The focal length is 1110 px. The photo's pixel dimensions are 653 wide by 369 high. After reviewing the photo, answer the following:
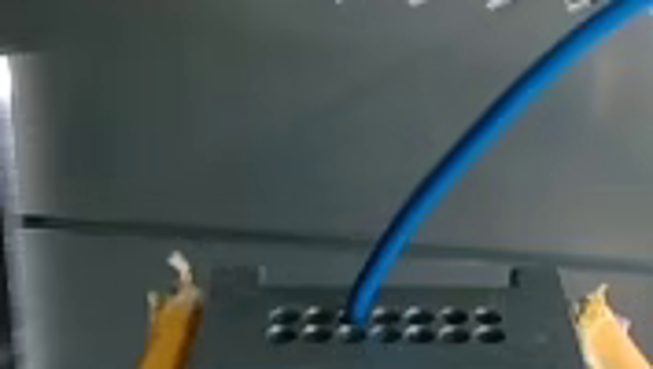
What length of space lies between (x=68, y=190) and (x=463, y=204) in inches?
4.41

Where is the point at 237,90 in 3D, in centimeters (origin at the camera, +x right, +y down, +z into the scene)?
(-2.4, -2.5, 29.9)

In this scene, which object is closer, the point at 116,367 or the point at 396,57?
the point at 396,57

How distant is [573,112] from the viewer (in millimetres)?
281

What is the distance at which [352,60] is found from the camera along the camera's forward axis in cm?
29.0

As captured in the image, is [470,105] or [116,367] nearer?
[470,105]

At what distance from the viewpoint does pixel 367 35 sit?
288 millimetres

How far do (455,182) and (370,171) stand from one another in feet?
0.075

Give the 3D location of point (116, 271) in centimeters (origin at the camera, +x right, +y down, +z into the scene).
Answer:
(-6.0, 2.5, 32.0)

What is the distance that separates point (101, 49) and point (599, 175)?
0.451ft

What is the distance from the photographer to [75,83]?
1.014ft

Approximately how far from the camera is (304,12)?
0.951 feet

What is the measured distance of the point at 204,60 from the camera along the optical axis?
0.299 metres

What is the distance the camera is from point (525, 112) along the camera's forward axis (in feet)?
0.930

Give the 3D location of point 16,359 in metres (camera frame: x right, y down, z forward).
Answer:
(-0.090, 0.051, 0.329)

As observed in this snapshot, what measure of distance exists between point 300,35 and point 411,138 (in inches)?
1.57

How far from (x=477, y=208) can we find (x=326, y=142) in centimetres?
4.4

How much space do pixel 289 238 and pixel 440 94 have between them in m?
0.058

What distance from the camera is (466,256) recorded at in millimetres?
296

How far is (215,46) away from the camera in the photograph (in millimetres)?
298
